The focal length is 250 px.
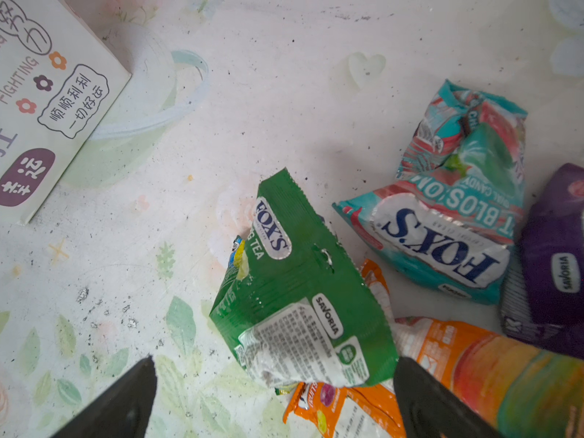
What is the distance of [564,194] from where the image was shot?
178 mm

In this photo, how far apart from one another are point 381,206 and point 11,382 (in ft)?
1.39

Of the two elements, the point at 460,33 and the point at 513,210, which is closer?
the point at 513,210

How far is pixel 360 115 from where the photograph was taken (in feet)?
0.77

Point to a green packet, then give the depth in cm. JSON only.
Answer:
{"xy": [296, 288], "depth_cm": 12.7}

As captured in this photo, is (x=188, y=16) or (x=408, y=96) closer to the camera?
(x=408, y=96)

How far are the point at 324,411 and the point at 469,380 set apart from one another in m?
0.09

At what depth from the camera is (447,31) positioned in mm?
234

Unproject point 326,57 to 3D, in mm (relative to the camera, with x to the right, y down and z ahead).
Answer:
(32, -145, 248)

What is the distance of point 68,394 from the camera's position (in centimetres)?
23.2

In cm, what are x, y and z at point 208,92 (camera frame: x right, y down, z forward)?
(-9.1, -12.6, 26.2)

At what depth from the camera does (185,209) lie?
0.24 meters

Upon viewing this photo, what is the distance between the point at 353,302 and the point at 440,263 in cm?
7.6

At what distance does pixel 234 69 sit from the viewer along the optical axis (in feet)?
0.86

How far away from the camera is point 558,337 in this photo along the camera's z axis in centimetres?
15.3

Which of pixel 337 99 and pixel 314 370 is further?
pixel 337 99

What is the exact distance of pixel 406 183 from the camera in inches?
6.30

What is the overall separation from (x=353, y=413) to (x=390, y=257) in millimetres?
97
